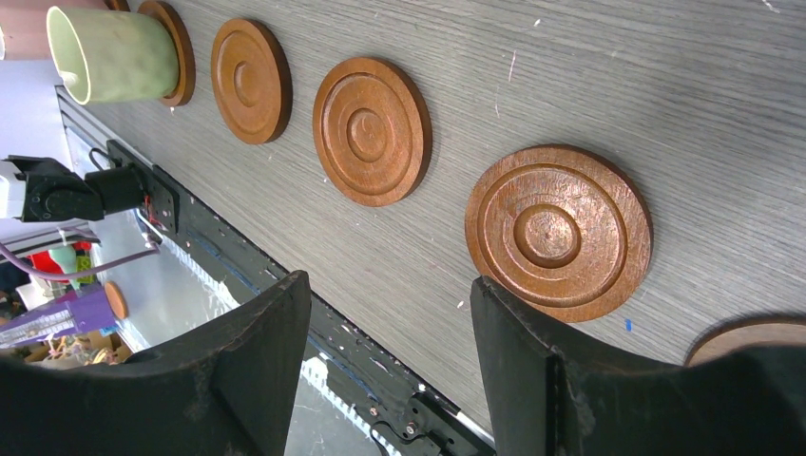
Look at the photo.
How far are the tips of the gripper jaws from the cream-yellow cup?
40 cm
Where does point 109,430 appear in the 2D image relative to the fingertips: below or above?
below
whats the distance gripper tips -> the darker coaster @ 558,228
14 cm
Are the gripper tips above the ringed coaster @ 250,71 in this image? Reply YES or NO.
NO
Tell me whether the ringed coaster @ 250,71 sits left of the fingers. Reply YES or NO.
YES
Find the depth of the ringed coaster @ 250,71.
37 cm
